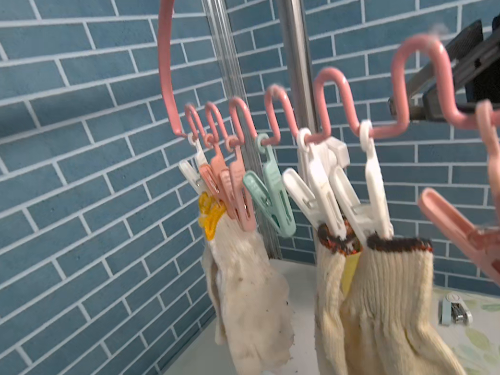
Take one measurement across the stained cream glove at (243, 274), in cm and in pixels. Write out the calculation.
Actual span ≈ 16.2 cm
Edge pixels: (224, 215), (275, 368)
Span in the image = √((275 − 224)² + (368 − 215)²) = 161 px
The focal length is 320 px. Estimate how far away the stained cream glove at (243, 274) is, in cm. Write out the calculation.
Distance from the camera = focal length × actual span / span in the image = 320 × 16.2 / 161 = 32.2 cm
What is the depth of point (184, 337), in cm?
72.6
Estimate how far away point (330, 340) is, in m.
0.201
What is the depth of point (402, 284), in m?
0.176
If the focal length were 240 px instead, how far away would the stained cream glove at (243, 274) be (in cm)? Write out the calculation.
Distance from the camera = focal length × actual span / span in the image = 240 × 16.2 / 161 = 24.1 cm
